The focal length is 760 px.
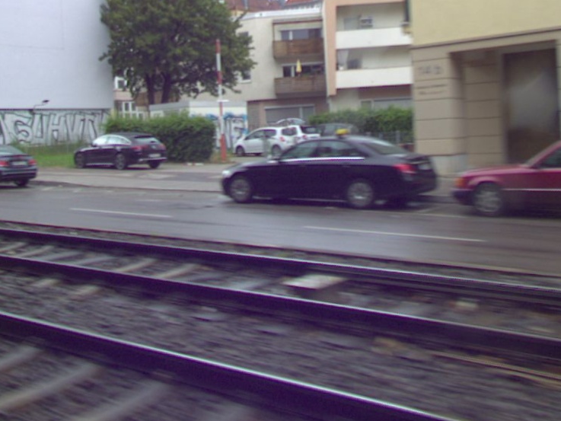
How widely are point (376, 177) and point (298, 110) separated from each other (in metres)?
43.0

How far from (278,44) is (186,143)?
24456 mm

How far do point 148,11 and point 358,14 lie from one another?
17.6 metres

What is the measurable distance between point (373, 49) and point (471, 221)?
42.8 meters

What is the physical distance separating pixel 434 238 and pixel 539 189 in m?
4.33

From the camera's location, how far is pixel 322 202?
16087 mm

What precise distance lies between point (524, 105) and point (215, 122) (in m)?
14.9

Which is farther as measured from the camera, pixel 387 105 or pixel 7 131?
pixel 387 105

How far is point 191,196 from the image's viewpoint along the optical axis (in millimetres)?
17327

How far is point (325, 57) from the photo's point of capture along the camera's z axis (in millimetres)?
53439

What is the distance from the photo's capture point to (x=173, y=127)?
33330 mm

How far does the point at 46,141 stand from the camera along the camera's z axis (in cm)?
4125

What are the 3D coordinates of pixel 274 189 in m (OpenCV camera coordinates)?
(-0.15, -0.44, 16.76)

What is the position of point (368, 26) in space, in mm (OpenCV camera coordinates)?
(6127, -12631, 53302)

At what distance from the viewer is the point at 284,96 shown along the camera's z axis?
188 ft

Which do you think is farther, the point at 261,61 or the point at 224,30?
the point at 261,61

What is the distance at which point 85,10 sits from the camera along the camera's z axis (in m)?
43.8

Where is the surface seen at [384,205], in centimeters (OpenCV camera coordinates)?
(201, -12, 1517)

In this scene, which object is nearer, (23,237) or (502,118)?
(23,237)

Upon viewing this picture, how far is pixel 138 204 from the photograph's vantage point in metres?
15.3

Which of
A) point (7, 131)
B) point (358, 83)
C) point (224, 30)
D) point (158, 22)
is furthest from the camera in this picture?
point (358, 83)

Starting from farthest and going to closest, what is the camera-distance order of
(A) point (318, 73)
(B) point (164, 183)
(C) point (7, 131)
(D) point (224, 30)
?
(A) point (318, 73), (D) point (224, 30), (C) point (7, 131), (B) point (164, 183)

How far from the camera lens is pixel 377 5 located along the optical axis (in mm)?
53133
